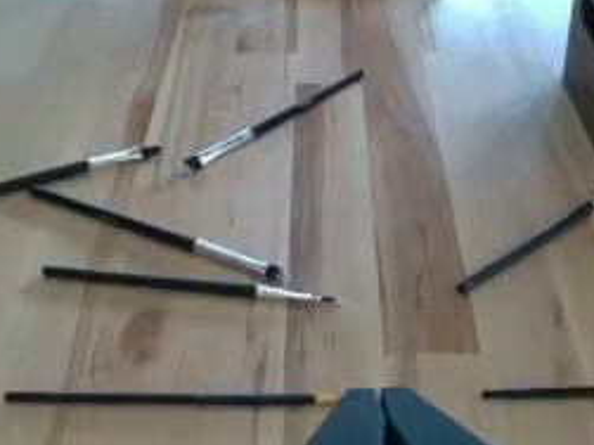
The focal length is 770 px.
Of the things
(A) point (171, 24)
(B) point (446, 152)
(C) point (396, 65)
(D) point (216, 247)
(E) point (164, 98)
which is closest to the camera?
(D) point (216, 247)

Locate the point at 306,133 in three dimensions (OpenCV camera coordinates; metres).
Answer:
(0.006, -0.052, 0.470)

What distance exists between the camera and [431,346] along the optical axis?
0.342 meters

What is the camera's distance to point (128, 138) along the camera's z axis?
18.29 inches

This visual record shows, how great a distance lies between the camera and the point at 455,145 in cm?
46.3

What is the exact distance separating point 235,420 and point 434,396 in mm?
85

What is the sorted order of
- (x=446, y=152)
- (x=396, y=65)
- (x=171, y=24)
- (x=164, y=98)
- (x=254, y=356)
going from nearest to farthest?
1. (x=254, y=356)
2. (x=446, y=152)
3. (x=164, y=98)
4. (x=396, y=65)
5. (x=171, y=24)

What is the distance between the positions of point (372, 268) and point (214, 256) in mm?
79

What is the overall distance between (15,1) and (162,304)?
34.7cm

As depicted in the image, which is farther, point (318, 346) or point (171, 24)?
point (171, 24)

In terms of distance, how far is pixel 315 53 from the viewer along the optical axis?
54.6 cm

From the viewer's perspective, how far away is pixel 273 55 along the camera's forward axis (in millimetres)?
542

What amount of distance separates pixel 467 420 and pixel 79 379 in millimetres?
165

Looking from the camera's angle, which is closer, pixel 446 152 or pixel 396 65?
pixel 446 152

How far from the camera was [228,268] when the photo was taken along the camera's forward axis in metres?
0.380

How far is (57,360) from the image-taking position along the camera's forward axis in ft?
1.096

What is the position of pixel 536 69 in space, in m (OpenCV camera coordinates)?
(0.165, -0.104, 0.534)

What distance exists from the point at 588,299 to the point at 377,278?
4.03 inches

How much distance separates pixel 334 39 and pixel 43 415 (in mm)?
351

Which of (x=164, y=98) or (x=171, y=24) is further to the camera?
(x=171, y=24)

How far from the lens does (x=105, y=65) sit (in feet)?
1.738

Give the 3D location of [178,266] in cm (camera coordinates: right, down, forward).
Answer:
(-5.8, 2.2, 38.1)

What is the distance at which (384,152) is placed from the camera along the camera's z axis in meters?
0.456
